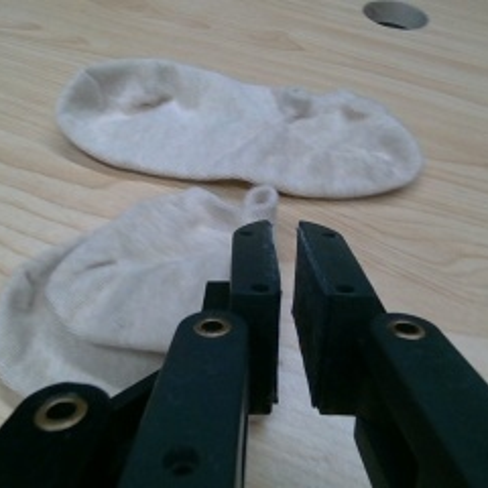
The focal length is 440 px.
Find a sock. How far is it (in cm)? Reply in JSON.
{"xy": [165, 118], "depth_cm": 22.6}
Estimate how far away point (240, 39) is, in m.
0.29
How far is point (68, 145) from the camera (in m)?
0.22
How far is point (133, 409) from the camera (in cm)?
6.2
